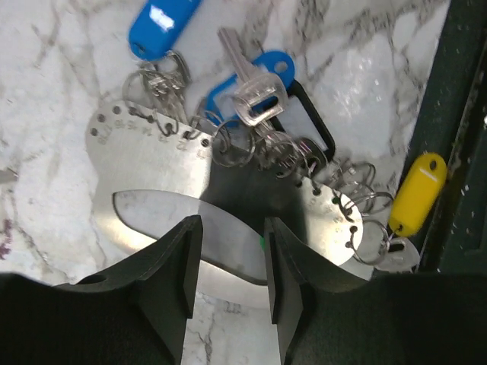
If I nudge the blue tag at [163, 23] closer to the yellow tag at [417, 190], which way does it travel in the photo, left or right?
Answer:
right
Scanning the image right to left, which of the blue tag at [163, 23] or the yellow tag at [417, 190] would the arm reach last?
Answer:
the blue tag
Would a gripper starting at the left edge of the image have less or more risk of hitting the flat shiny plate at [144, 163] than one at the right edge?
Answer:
more
